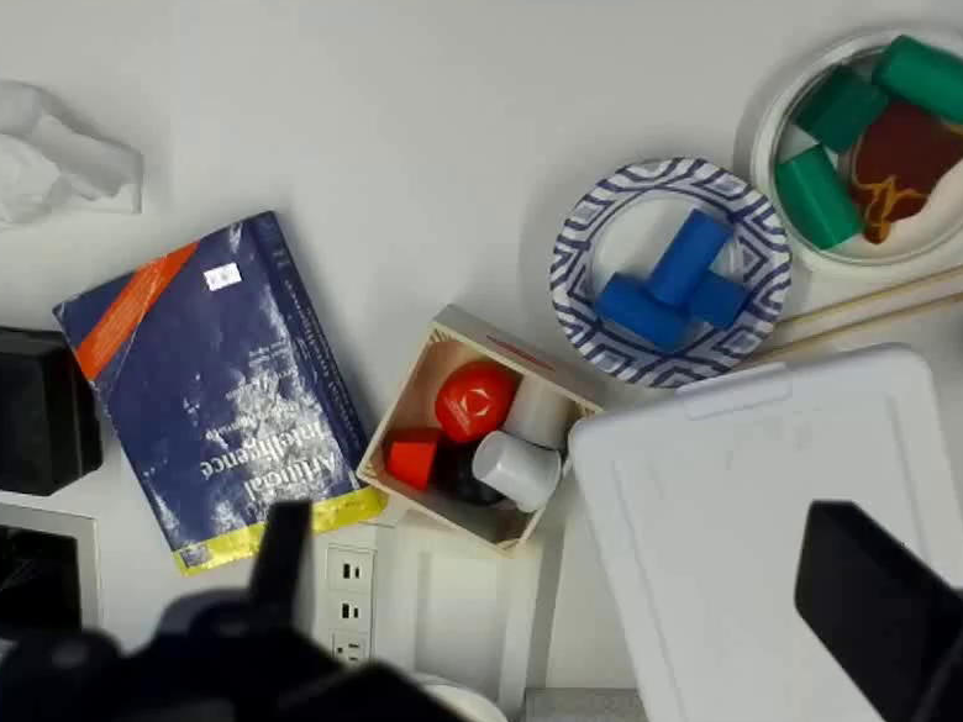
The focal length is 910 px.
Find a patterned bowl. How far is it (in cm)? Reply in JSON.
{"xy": [577, 265], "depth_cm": 60.9}
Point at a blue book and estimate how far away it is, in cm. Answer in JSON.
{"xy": [219, 380], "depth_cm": 67.5}
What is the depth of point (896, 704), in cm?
13.1
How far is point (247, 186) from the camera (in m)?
0.67
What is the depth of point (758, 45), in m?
0.56
